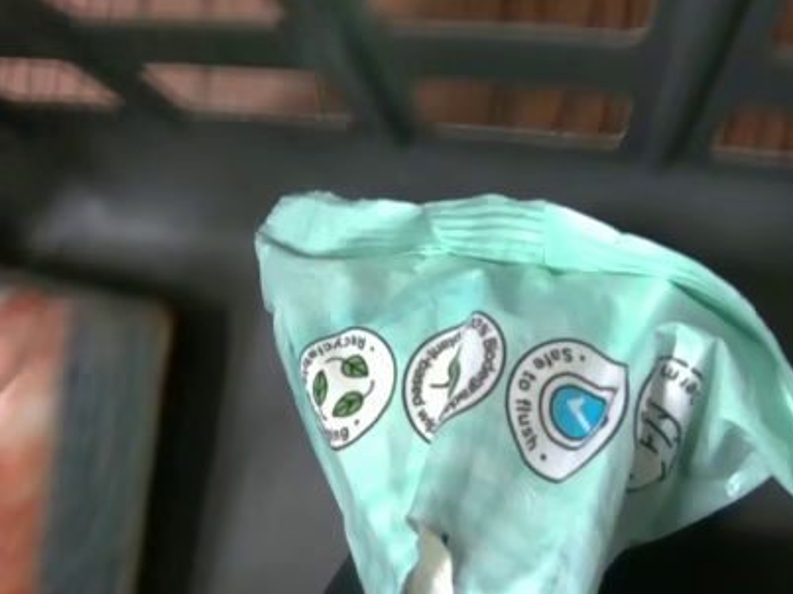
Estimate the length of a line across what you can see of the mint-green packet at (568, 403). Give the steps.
True size ≈ 5.5 cm
Edges: (329, 480), (771, 338)
Size in the image = √((771 - 329)² + (480 - 338)²) = 464 px
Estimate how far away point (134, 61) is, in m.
0.079
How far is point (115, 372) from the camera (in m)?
0.098
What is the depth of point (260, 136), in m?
0.099
